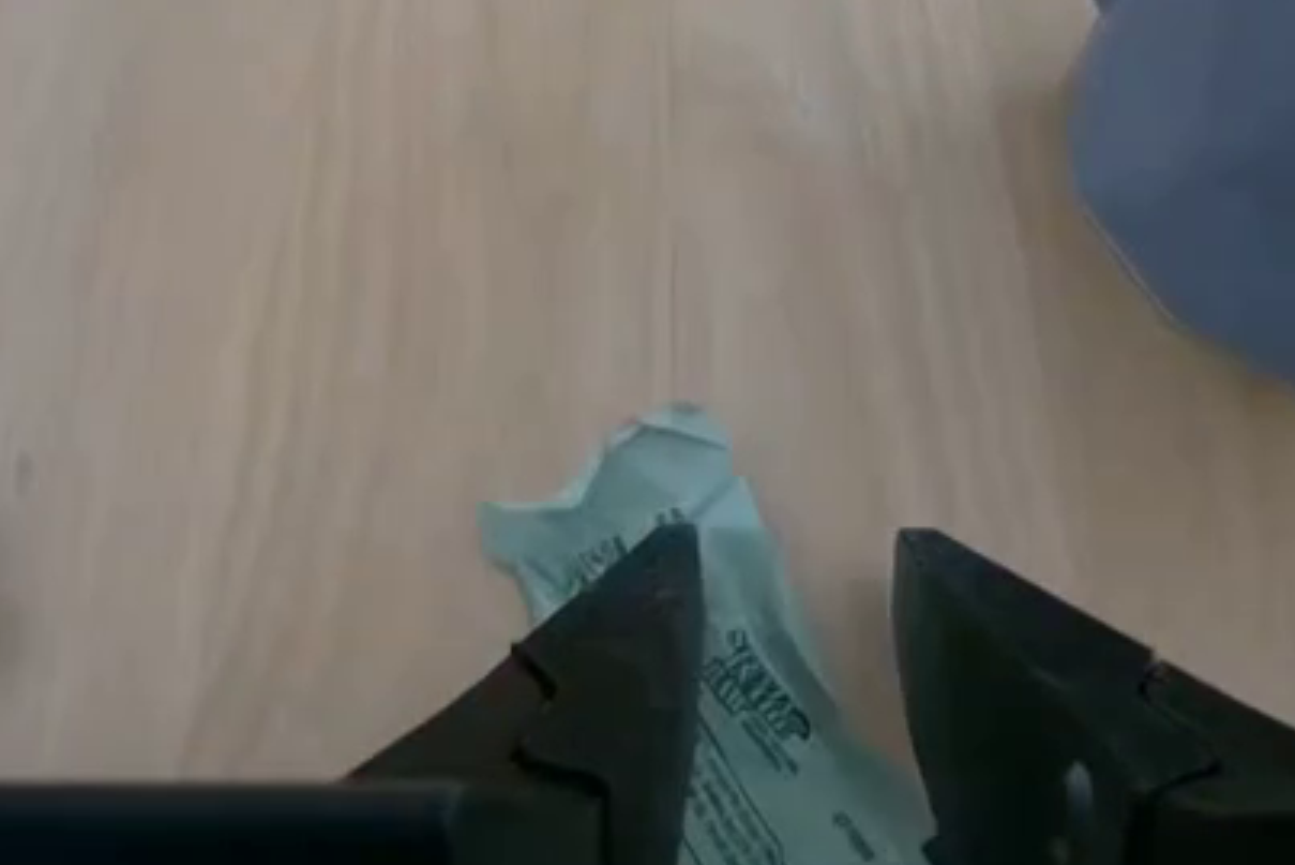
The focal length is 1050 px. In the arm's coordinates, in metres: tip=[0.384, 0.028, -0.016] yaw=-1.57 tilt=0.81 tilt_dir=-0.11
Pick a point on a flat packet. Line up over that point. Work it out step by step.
Flat packet: at (779, 725)
Where the gripper would land: (788, 571)
Error right in the image ≈ -0.002 m
Error up in the image ≈ -0.016 m
Image right, in the arm's axes = (cos(yaw), sin(yaw)) = (cos(-1.57), sin(-1.57)) = (0.001, -1.000)
Image up, in the arm's axes = (-sin(yaw), cos(yaw)) = (1.000, 0.001)
Move = error right × image right + error up × image up = -0.002 × (0.001, -1.000) + (-0.016) × (1.000, 0.001) = (-0.016, 0.002) m
New position = tip + move = (0.384, 0.028) + (-0.016, 0.002) = (0.368, 0.030) m
Distance to move = √((-0.016)² + 0.002²) = 0.016 m
Lined up to begin with (within 0.02 m)? 0.016 < 0.02, so yes
